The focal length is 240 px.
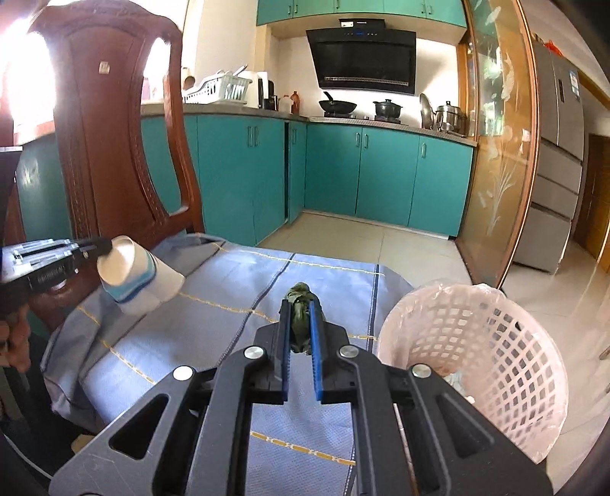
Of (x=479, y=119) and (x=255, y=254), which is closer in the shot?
(x=255, y=254)

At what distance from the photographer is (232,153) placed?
93.3 cm

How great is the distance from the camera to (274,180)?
4.405 feet

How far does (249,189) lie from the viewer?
112.6cm

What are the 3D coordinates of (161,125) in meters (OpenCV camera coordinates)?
(-0.436, -0.379, 0.559)

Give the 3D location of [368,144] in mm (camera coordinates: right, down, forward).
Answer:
(466, -731, 1500)

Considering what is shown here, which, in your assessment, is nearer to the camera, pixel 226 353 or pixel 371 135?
pixel 226 353

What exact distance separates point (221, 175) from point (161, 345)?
0.80 m

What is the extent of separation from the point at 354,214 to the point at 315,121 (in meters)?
0.77

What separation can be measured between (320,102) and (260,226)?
46.76 inches

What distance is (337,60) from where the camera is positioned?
59.61 inches

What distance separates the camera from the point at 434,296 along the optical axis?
0.26 metres

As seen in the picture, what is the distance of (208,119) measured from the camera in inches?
29.25

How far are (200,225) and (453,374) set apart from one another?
1.884ft

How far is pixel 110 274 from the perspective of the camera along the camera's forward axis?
6.22 inches

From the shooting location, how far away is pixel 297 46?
1706mm

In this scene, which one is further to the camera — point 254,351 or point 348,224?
point 348,224

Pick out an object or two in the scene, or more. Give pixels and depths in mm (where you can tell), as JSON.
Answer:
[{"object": "pink plastic waste basket", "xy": [496, 343]}, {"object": "blue tablecloth", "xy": [214, 313], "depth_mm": 304}, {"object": "crumpled dark green scrap", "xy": [301, 321], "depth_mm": 110}]
